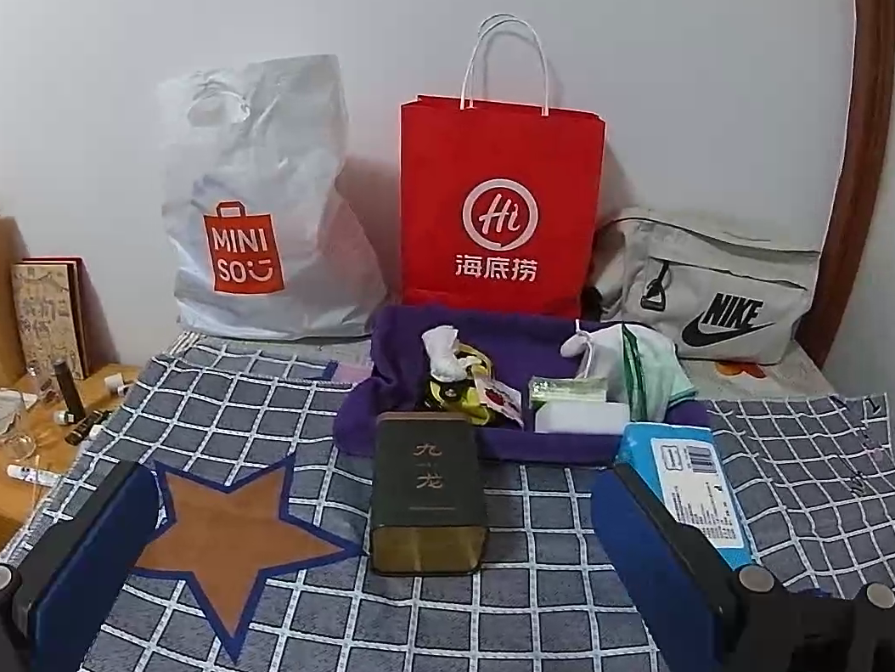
Which would be harder to squeeze onto a nearly full shelf, the white Miniso bag seen at (256, 203) or the dark green box seen at (426, 493)?
=> the white Miniso bag
Someone directly behind the camera, looking where it looks, wants to face the cluttered bedside stand seen at (17, 458). Should they turn left or right?
=> left
